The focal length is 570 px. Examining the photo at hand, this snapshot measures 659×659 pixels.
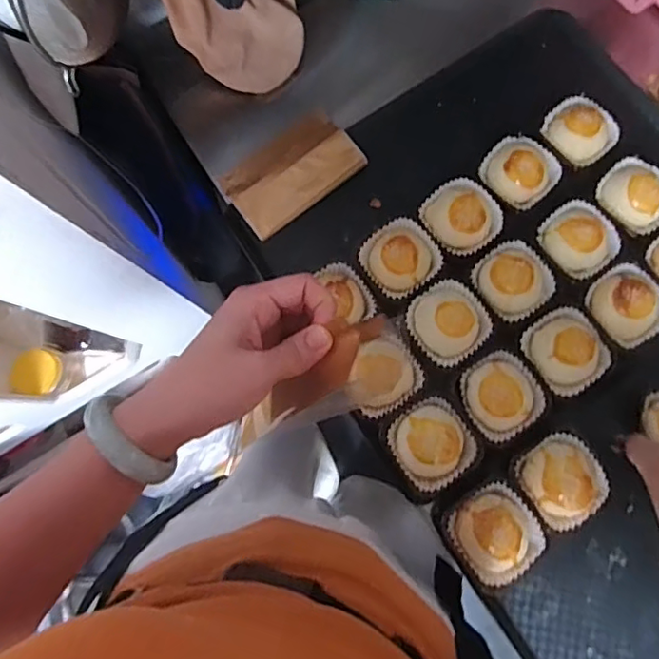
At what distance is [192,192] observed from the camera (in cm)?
80.8

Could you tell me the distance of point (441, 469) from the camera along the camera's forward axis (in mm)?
520

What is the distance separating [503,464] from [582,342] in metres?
0.13

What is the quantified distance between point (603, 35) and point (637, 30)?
0.04 metres

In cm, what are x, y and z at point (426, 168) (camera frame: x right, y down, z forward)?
(10.5, -17.8, 59.8)

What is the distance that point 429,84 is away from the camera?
0.60 m

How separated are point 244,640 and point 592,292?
43.0 cm

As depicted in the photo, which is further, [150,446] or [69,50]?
[69,50]

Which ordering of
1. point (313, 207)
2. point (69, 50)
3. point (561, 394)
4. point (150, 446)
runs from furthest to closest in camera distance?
point (313, 207)
point (561, 394)
point (69, 50)
point (150, 446)

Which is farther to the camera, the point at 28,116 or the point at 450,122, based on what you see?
the point at 450,122

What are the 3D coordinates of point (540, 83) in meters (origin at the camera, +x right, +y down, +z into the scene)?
(0.238, -0.280, 0.608)

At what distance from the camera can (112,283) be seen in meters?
0.65

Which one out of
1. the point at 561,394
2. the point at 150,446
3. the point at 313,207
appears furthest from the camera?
the point at 313,207

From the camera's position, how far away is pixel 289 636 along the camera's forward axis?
0.29 metres

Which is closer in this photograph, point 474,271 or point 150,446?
point 150,446

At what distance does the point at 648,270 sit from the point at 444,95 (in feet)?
0.90

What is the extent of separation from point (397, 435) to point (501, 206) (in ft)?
0.80

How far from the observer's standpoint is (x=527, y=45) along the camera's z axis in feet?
2.00

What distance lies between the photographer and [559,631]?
53.2cm

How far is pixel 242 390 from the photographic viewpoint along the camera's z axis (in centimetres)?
31.5

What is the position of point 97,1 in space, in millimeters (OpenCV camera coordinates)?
(-227, -325, 524)

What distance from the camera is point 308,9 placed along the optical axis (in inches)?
25.97
